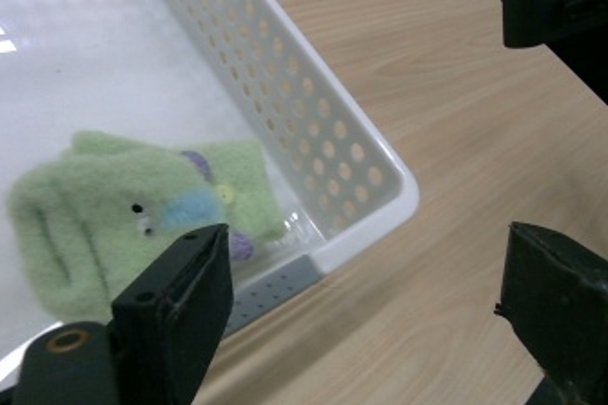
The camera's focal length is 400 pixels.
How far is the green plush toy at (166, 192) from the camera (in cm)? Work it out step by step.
Physical span ≈ 11.1 cm
Endpoints: (22, 259), (259, 150)
Apparent span = √((259 - 22)² + (259 - 150)²) = 261 px
Distance = focal length · physical span / apparent span = 400 · 11.1 / 261 = 17.0 cm
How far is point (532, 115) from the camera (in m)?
0.393
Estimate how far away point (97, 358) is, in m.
0.055
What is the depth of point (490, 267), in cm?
28.2
